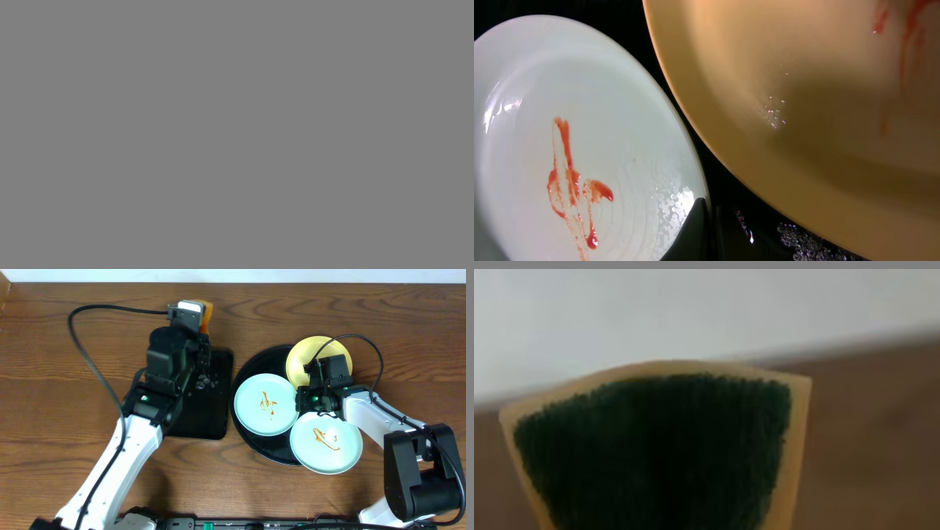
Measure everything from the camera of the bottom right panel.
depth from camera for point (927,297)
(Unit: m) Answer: 0.542 m, roughly.
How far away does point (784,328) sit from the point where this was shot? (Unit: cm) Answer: Estimated at 51.8 cm.
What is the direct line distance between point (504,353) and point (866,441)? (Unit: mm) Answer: Straight line: 323 mm.
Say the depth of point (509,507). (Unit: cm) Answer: Point (509,507) sits about 41.0 cm away.
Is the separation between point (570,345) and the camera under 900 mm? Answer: yes
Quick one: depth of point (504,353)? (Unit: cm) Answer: I'd say 45.1 cm.
